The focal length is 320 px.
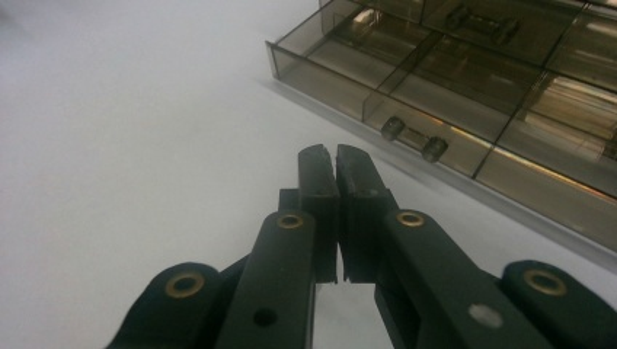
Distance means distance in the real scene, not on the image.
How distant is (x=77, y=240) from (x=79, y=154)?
0.216ft

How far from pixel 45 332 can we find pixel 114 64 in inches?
8.08

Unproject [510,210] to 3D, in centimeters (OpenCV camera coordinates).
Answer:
(10.5, 1.9, 16.3)

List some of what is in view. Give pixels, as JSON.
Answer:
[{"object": "smoky transparent plastic drawer box", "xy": [466, 80]}]

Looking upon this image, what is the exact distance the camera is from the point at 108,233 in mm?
175

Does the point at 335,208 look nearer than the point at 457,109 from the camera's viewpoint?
Yes

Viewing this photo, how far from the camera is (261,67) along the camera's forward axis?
0.799ft

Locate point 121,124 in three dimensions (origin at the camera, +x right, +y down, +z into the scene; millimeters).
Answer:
(-132, -35, 222)

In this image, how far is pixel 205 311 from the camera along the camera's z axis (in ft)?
0.17

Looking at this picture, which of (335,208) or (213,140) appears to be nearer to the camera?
(335,208)

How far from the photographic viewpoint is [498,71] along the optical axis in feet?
0.69

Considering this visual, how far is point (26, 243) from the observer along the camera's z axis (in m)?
0.17

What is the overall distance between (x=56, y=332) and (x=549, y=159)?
0.27 meters

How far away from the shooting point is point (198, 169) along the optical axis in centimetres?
19.5

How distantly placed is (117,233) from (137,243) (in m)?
0.01

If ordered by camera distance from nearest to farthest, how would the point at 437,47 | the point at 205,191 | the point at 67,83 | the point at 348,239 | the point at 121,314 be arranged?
the point at 348,239, the point at 121,314, the point at 205,191, the point at 437,47, the point at 67,83

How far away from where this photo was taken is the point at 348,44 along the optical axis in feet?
0.80

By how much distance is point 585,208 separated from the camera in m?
0.14
